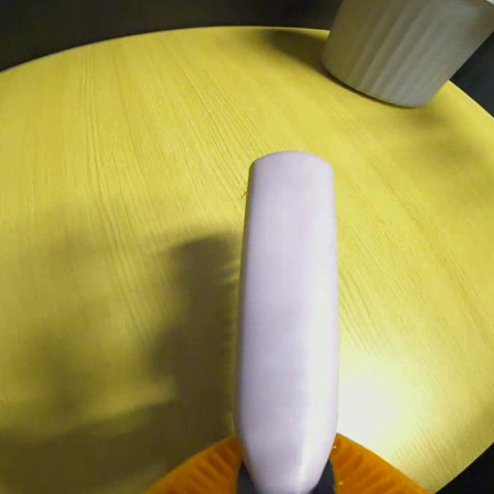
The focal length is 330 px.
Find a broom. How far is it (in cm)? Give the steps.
Position in the image: (288, 318)
Opposite edges: (235, 398), (337, 401)
Span in pixels = sqrt((337 - 235)**2 + (401 - 398)**2) = 102 px
True span ~ 3.3 cm
Distance from the camera = focal length * true span / span in pixels = 330 * 3.3 / 102 = 10.7 cm
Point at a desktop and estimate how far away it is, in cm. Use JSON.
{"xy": [55, 246], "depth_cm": 18.4}
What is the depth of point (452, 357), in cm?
21.9
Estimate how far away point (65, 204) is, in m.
0.194
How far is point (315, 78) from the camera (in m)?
0.296
